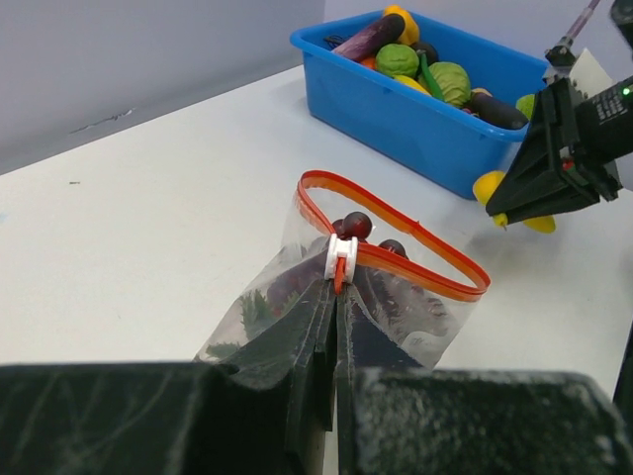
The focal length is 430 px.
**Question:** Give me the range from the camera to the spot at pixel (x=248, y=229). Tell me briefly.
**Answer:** 512 mm from the camera.

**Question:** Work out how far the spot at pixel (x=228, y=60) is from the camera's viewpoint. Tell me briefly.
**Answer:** Close to 801 mm.

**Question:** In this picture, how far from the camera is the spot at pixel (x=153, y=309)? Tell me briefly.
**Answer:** 420 mm, roughly.

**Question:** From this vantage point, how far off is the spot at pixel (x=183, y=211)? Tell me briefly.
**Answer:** 525 mm or so.

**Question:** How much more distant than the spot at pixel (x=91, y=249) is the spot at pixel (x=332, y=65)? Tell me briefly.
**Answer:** 129 mm more distance.

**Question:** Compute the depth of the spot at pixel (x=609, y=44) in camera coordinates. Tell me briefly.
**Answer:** The depth is 604 mm.

